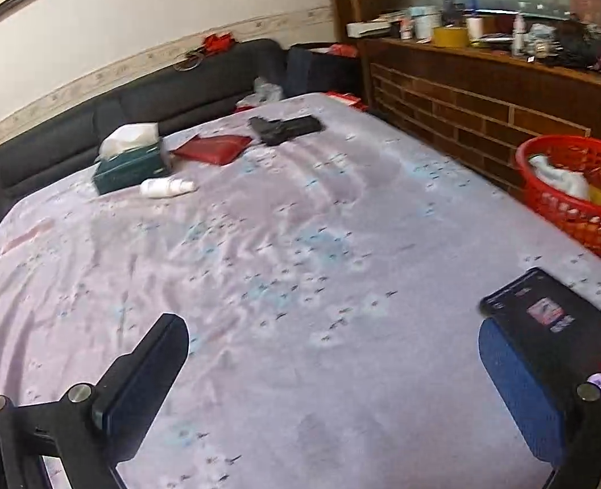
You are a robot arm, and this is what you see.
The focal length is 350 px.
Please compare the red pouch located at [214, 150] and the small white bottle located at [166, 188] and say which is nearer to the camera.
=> The small white bottle
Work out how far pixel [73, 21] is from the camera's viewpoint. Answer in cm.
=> 125.2cm
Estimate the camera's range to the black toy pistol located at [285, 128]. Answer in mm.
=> 595mm
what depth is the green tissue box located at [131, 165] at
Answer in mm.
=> 545mm
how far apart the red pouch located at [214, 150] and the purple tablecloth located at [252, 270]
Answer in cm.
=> 33.0cm
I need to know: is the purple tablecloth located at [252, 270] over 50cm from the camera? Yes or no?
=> No
